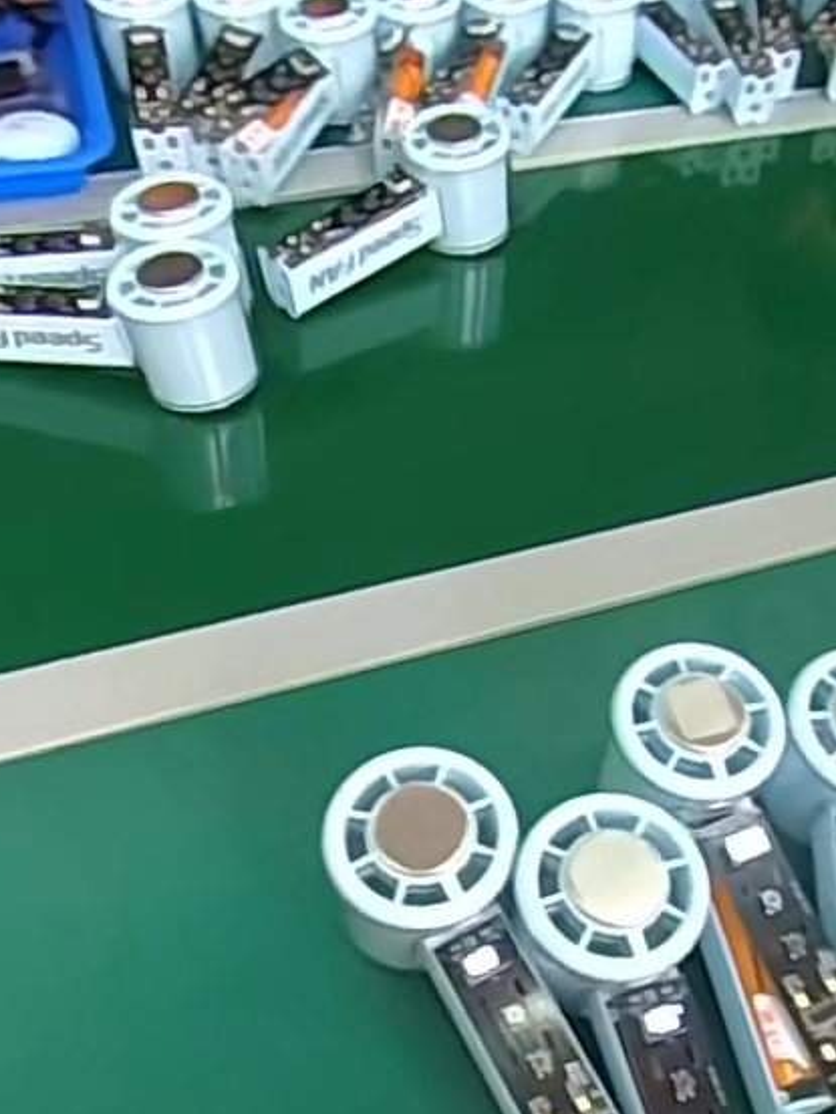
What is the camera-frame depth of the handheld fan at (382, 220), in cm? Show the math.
Opposite edges: (258, 251), (509, 162)
Physical size across the view: about 14.1 cm
Size in pixels = sqrt((509 - 258)^2 + (251 - 162)^2) = 266 px
Focal length: about 1120 px
Distance from the camera = focal length * physical size / size in pixels = 1120 * 14.1 / 266 = 59.4 cm
